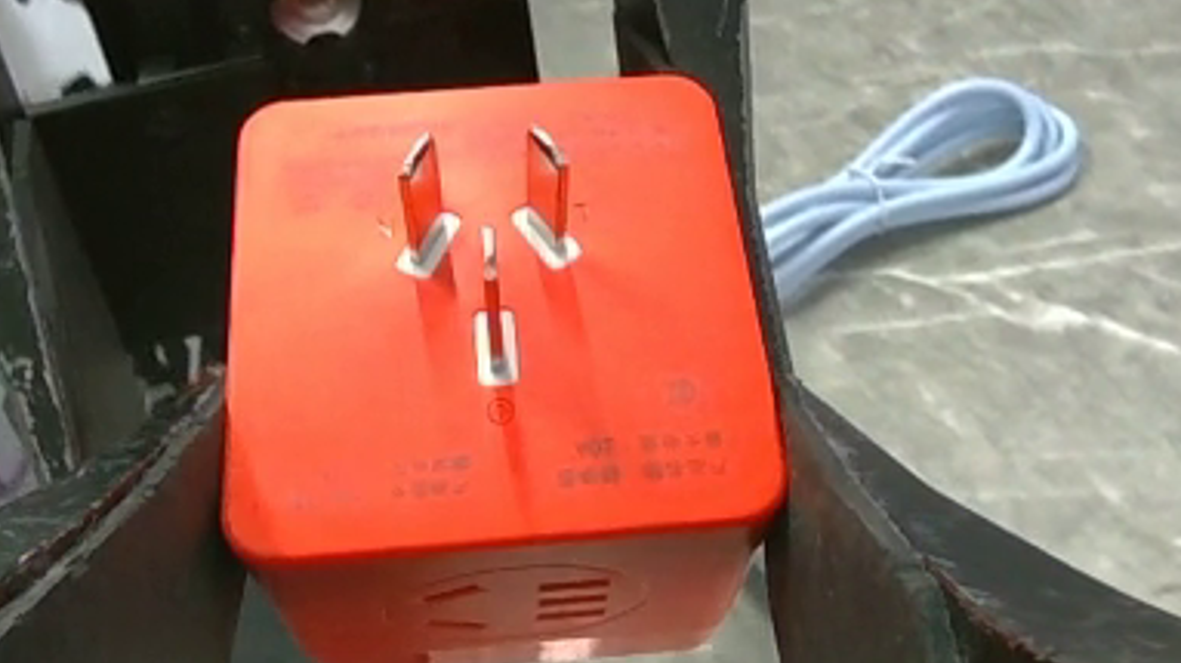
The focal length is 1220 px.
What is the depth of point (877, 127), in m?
0.55
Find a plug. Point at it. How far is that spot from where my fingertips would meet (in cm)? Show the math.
Where the fingertips would meet: pixel (506, 407), depth ≈ 14.9 cm
Plug: pixel (504, 424), depth ≈ 12.9 cm
Ahead = object depth - fingertip depth = 12.9 - 14.9 = -2.0 cm
Right of the fingertips ≈ 0.0 cm
Down from the fingertips ≈ -0.1 cm
Total distance = sqrt(ahead^2 + right^2 + down^2) = sqrt((-2.0)^2 + 0.0^2 + (-0.1)^2) = 2.0 cm
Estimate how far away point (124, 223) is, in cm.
20.0
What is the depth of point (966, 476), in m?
0.41
